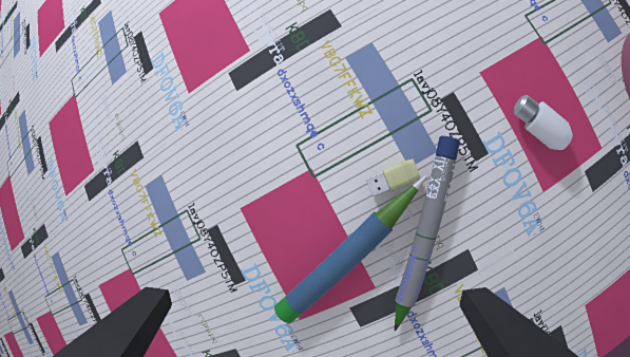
The scene depth at the marker at pixel x=427, y=226 is 20 centimetres.
From where the picture was taken, the plug at pixel x=544, y=122 is about 17 centimetres away.
Going straight from the USB stick at pixel x=393, y=178 to the plug at pixel x=544, y=122 covers 10 centimetres.
The real-world distance between the spot at x=379, y=49 and the marker at pixel x=427, y=226 is approximately 12 centimetres.
The distance from the camera to the USB stick at pixel x=393, y=178 comes out to 20 centimetres.
Looking through the camera, the spot at x=276, y=262 is about 23 centimetres away.
Seen from the camera, the spot at x=149, y=265 lies at a depth of 26 centimetres.
From where the picture was taken, the spot at x=566, y=242 is about 18 centimetres away.
